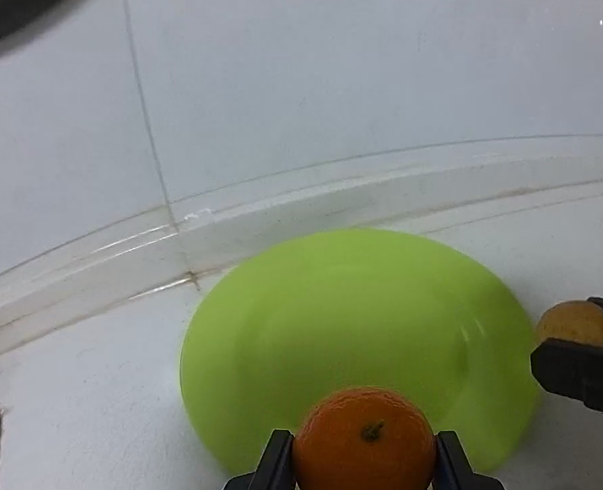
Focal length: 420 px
Question: Guess how far point 358,292 is from the lens. Answer in millimeters. Reply in plain English.
Answer: The z-distance from the camera to point 358,292 is 283 millimeters.

Question: How much distance separates the camera from point 353,52 in millimeters? Reply in plain English.
Answer: The z-distance from the camera to point 353,52 is 286 millimeters.

Question: From the camera, how far is point 477,414 in millimeters? Reply in plain English.
Answer: Relative to the camera, point 477,414 sits at a depth of 189 millimeters.

Question: What distance separates point 292,240 from the camera in millimeters? Reply in plain English.
Answer: The depth of point 292,240 is 315 millimeters.

Question: Compute the depth of point 198,286 in camera coordinates. Answer in millimeters. Reply in plain English.
Answer: From where the picture was taken, point 198,286 is about 318 millimeters away.

Question: Taking point 254,30 as the closer one, how much farther is point 416,134 in millimeters? Reply in plain English.
Answer: The depth of point 416,134 exceeds that of point 254,30 by 88 millimeters.

Question: How far are point 292,240 and point 198,286 from each other in millimeters? Reply in plain English.
Answer: The 3D distance between point 292,240 and point 198,286 comes to 82 millimeters.

